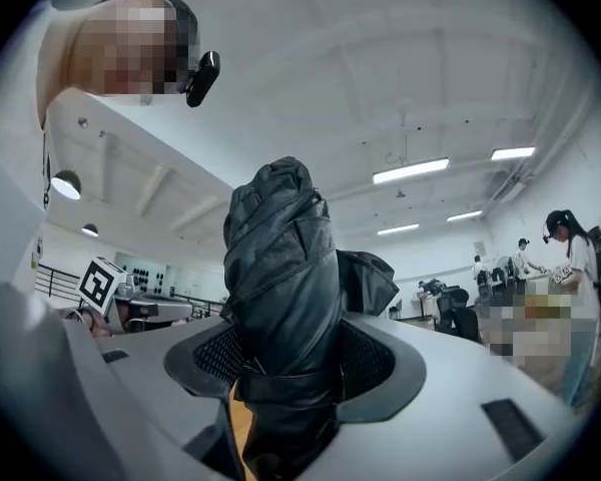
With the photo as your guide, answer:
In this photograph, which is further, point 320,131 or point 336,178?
point 336,178

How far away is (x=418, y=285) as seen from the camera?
436.1 cm

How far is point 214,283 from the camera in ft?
20.665

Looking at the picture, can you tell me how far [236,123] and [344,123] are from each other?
1.702 m

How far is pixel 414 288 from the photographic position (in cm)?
441.1

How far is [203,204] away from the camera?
3832mm

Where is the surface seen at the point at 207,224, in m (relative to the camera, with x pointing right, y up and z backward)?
(-3.224, 0.531, -4.791)

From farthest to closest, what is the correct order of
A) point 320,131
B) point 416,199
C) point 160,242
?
point 160,242
point 416,199
point 320,131

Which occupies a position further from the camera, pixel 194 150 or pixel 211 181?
pixel 211 181

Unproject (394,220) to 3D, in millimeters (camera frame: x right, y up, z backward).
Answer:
(3212, 659, -4724)

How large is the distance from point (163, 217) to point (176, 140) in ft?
17.528

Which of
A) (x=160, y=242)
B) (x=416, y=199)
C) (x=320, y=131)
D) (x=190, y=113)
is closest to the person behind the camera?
(x=190, y=113)

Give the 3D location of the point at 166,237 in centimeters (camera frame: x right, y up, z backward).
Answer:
(-532.8, 7.6, -489.7)

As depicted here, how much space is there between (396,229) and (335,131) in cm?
335.3

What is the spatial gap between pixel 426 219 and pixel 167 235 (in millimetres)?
9788

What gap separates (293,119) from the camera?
204.0 cm

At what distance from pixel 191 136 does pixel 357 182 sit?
3.325 metres

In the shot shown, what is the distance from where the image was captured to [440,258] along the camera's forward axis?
4.109 metres

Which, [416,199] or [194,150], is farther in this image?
[416,199]

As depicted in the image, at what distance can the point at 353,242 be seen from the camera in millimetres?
5949

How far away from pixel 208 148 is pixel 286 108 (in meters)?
1.600

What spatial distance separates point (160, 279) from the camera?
534.9 cm

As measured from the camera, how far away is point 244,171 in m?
1.408
